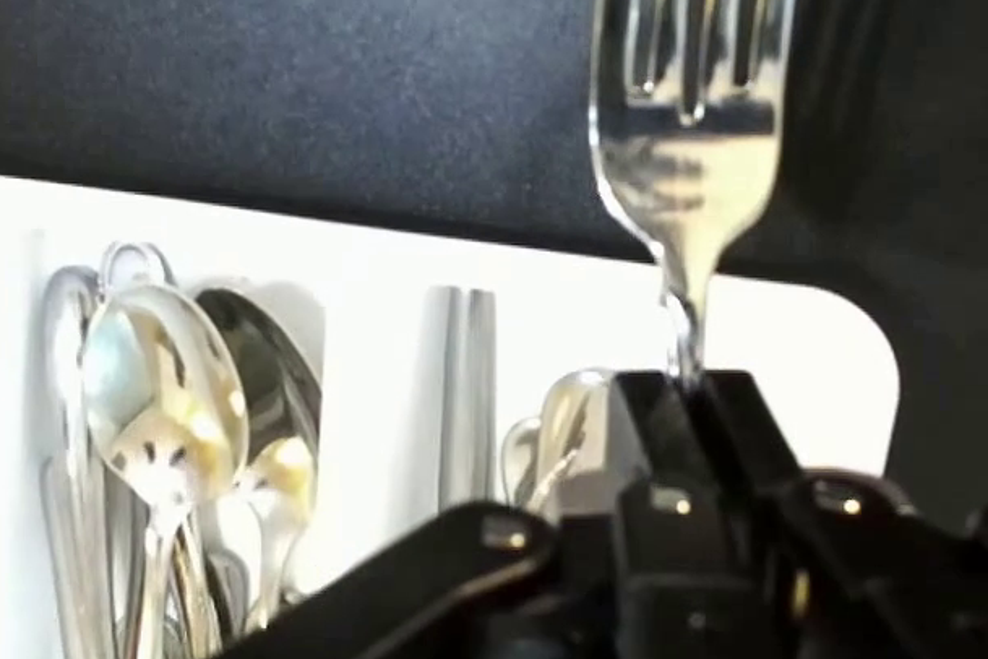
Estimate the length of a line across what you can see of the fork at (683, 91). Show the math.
Real size ~ 2.7 cm
Edge pixels: (590, 82), (784, 102)
Size in the image = sqrt((784 - 590)**2 + (102 - 82)**2) = 195 px
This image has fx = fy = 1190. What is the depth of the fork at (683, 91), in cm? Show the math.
Distance = focal length * real size / size in the image = 1190 * 2.7 / 195 = 16.5 cm
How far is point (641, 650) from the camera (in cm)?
9.6
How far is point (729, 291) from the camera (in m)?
0.202
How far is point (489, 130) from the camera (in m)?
0.248
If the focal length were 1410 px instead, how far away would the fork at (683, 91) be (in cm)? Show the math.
Distance = focal length * real size / size in the image = 1410 * 2.7 / 195 = 19.5 cm
